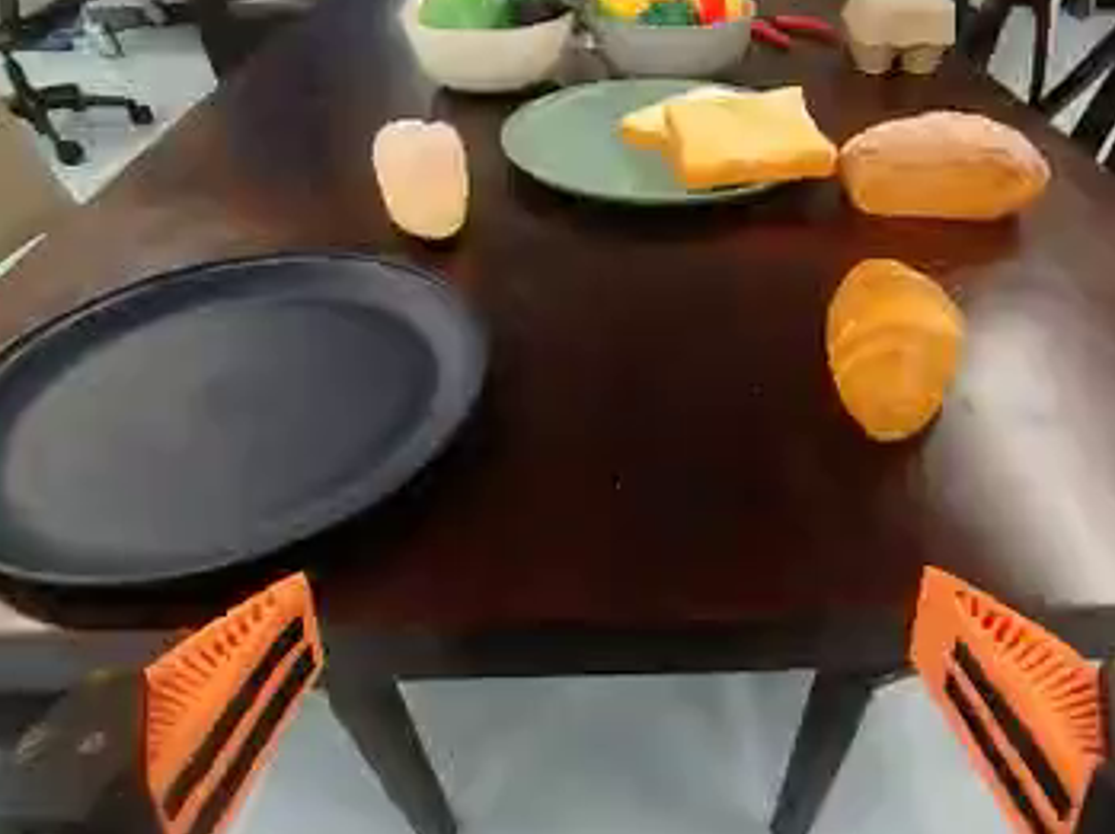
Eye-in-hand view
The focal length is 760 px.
(1) If the golden-brown ridged croissant gets towed away from the middle of the image, which side goes last, left or right?
Solution: Left
(2) If the golden-brown ridged croissant were dragged vertically to the bottom of the photo, would the bottom-right quarter contain it?
Solution: Yes
